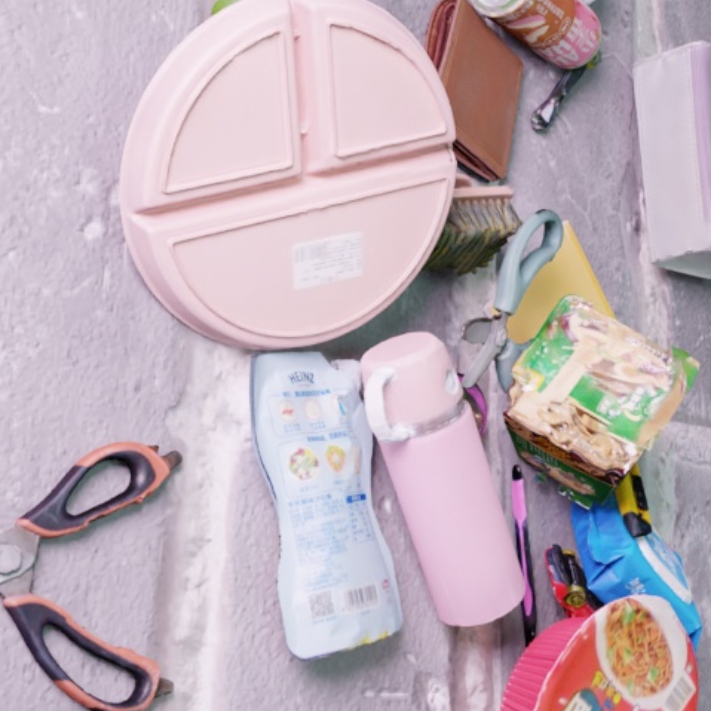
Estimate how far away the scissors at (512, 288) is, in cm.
100.3
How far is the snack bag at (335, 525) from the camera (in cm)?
87.0
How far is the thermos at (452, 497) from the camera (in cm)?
91.0
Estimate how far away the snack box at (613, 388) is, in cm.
102.6
